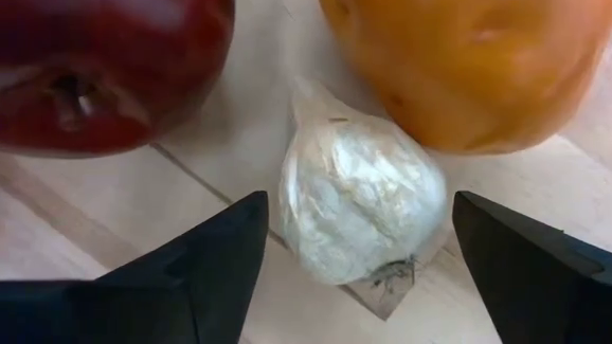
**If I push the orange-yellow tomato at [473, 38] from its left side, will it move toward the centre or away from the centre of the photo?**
away from the centre

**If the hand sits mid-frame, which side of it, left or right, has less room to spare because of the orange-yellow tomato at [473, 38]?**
right

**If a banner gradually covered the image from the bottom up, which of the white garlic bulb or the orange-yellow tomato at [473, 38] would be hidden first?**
the white garlic bulb

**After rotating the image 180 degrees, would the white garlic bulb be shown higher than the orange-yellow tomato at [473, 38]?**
yes

